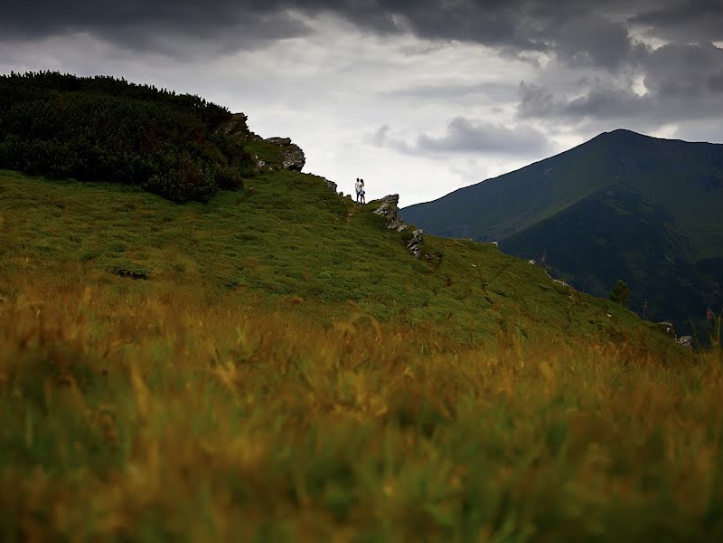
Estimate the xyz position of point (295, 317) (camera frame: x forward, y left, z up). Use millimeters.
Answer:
(10731, 1541, -1061)

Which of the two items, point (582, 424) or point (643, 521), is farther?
point (582, 424)

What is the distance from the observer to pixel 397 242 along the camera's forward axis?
79.1 feet

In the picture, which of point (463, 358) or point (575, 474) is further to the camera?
point (463, 358)

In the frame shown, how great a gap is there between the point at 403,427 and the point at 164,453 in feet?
4.88

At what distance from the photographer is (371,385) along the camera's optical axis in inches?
128

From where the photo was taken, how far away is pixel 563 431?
2.66 m

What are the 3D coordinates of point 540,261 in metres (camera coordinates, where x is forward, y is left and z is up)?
(11.15, -4.32, 0.23)

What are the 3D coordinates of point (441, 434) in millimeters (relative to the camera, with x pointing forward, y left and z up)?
(2759, -477, -973)

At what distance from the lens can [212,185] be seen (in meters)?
22.0

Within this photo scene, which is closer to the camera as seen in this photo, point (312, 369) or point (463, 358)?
point (312, 369)

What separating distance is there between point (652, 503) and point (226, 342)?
3210 mm

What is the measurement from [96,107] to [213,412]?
1025 inches

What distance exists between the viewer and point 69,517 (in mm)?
1525

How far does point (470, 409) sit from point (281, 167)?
1134 inches

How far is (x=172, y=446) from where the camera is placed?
201cm

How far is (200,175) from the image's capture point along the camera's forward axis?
21627 mm

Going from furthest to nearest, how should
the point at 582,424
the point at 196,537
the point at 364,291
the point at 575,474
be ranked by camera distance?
1. the point at 364,291
2. the point at 582,424
3. the point at 575,474
4. the point at 196,537

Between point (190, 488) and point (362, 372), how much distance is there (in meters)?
1.74

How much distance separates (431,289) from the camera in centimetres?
2002

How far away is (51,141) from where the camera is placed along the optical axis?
796 inches

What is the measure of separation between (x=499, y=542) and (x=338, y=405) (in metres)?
1.24

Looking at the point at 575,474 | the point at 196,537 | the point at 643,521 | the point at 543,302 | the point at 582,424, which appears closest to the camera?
the point at 196,537
